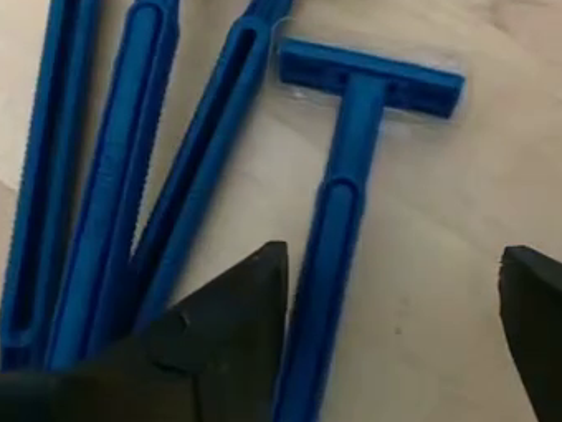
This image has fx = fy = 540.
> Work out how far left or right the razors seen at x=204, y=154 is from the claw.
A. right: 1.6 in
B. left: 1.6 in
B
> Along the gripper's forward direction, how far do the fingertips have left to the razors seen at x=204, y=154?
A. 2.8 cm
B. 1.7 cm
B
